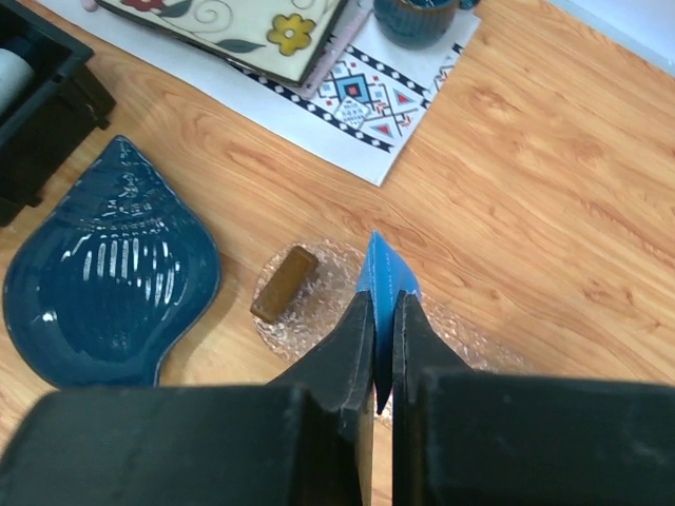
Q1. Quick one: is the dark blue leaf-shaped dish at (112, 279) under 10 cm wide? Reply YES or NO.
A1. NO

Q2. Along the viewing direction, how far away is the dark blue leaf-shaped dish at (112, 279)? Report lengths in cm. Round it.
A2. 37 cm

